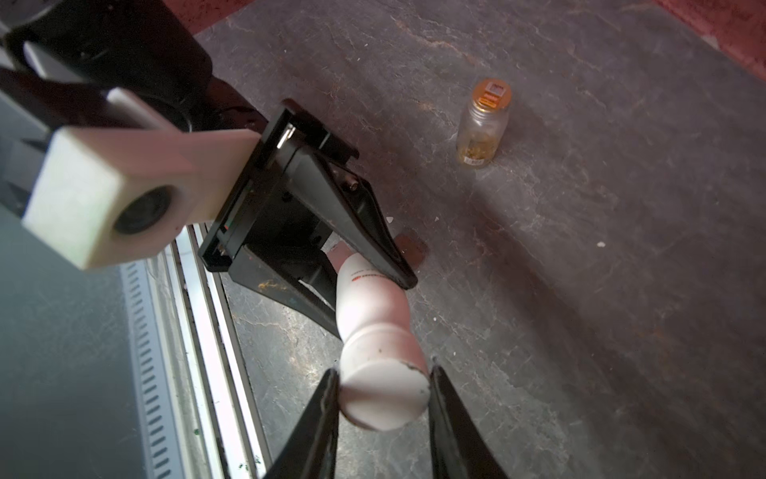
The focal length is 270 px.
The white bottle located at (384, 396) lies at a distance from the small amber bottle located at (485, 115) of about 26.4 cm.
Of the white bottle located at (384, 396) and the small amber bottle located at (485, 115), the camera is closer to the white bottle.
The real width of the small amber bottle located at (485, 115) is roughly 4.9 cm.
